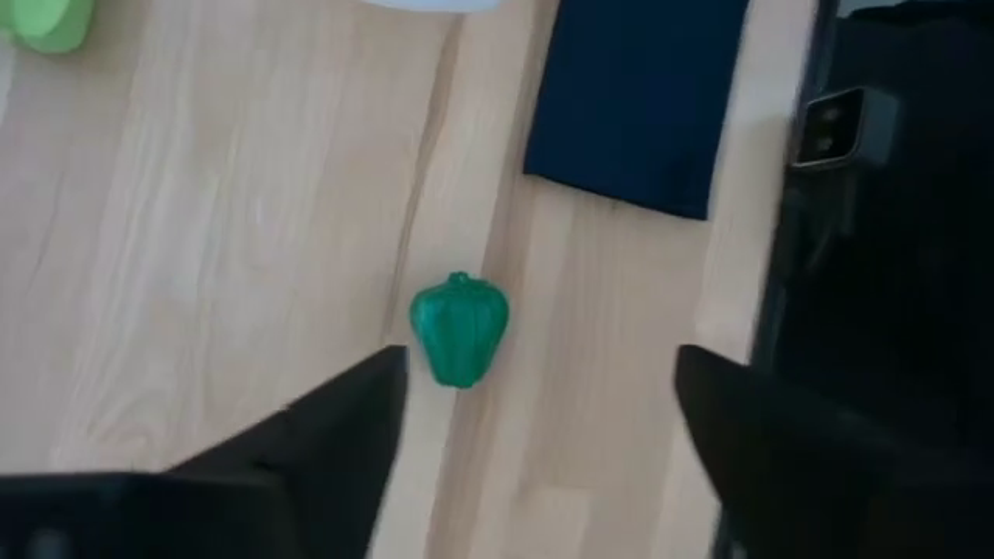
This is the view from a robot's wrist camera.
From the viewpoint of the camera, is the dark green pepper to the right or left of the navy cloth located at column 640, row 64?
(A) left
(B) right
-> A
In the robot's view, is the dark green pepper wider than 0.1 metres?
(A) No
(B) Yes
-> A
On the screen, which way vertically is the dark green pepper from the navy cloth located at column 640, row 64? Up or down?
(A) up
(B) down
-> B
